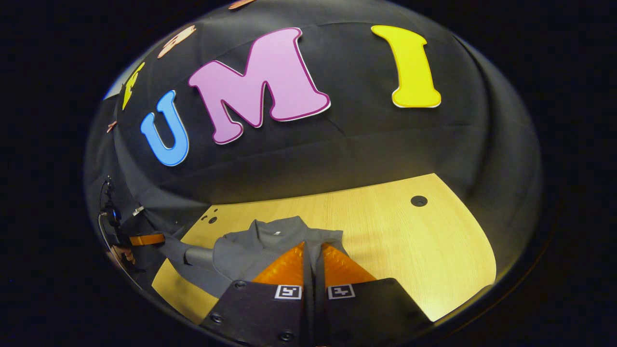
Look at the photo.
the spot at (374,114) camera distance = 34 cm
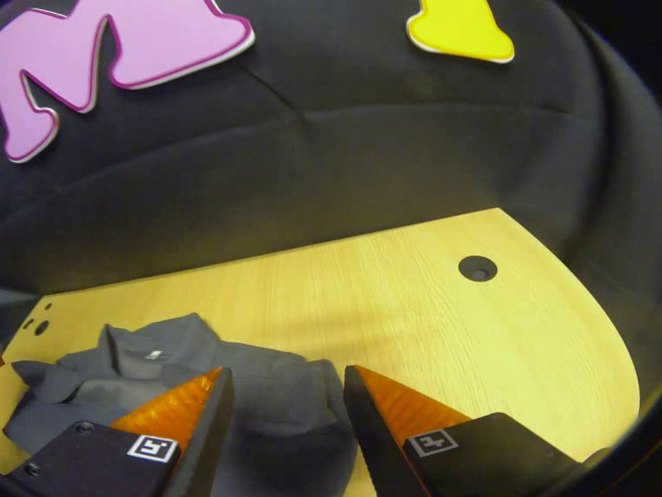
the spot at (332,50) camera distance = 22 cm
